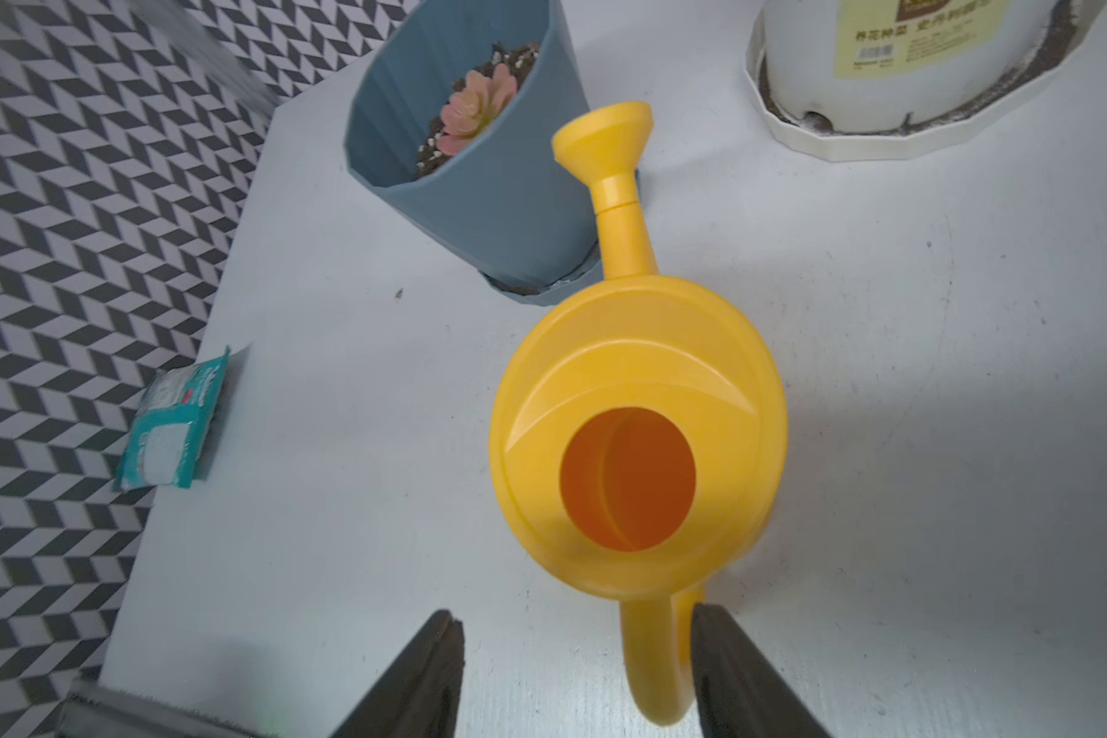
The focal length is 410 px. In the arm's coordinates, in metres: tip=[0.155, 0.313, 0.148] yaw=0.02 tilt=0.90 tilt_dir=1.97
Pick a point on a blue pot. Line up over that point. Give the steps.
Blue pot: at (499, 206)
Going straight down, the gripper lands at: (580, 608)
Error right in the image ≈ -0.051 m
Error up in the image ≈ 0.167 m
Image right, in the arm's axes = (cos(yaw), sin(yaw)) = (cos(0.02), sin(0.02)) = (1.000, 0.020)
Image up, in the arm's axes = (-sin(yaw), cos(yaw)) = (-0.020, 1.000)
Move = error right × image right + error up × image up = -0.051 × (1.000, 0.020) + 0.167 × (-0.020, 1.000) = (-0.054, 0.166) m
Goal = tip + move = (0.155, 0.313) + (-0.054, 0.166) = (0.101, 0.479) m
Distance to move = √((-0.054)² + 0.166²) = 0.175 m
Lined up before moving (within 0.02 m)? 0.175 ≥ 0.02, so no
